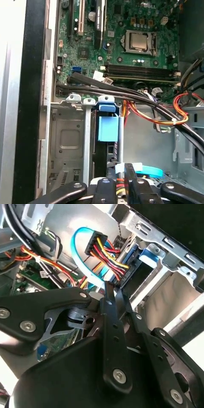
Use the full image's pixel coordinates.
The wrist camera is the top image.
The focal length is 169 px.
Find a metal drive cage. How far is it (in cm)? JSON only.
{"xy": [69, 140], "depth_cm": 31.9}
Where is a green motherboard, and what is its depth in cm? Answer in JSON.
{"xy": [114, 38], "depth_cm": 33.2}
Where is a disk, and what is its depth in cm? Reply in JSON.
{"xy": [108, 126], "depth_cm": 17.7}
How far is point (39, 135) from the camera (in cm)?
15.2
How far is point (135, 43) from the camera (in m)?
0.333
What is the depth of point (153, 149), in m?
0.347
